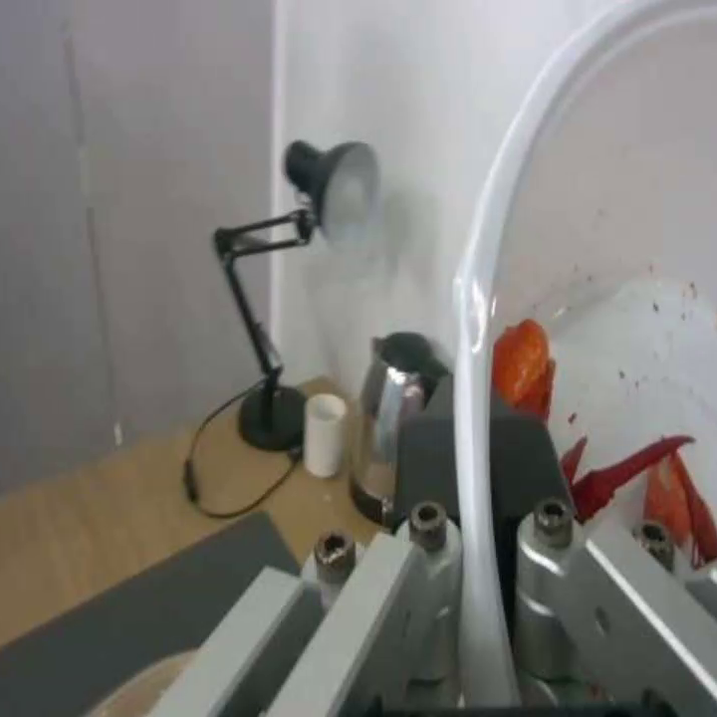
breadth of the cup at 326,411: 68 millimeters
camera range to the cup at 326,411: 863 millimeters
